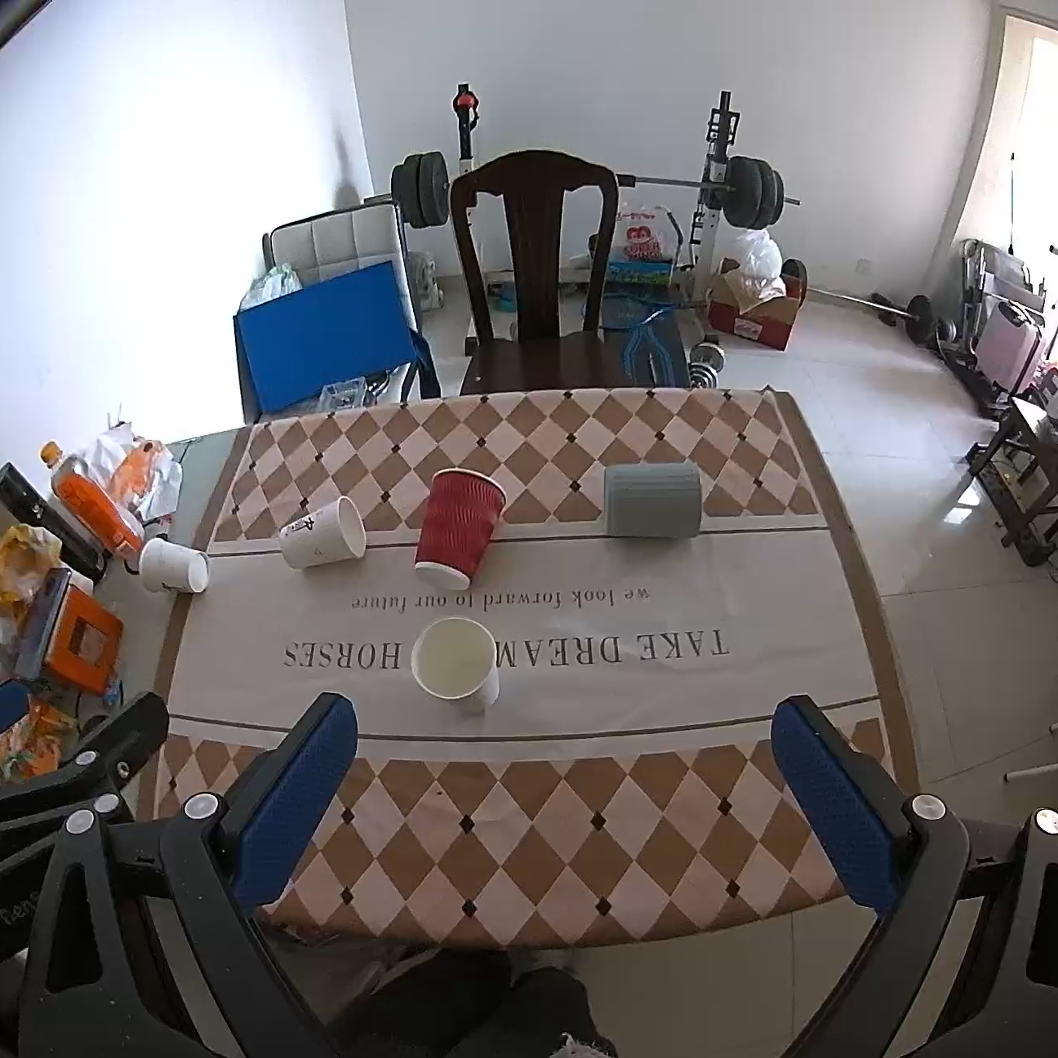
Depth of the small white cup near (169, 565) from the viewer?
The small white cup near (169, 565) sits about 505 mm away.

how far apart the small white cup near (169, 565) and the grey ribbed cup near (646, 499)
Around 601 mm, point to point.

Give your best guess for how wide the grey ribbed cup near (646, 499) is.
About 105 mm.

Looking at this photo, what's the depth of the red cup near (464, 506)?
That's 523 mm.

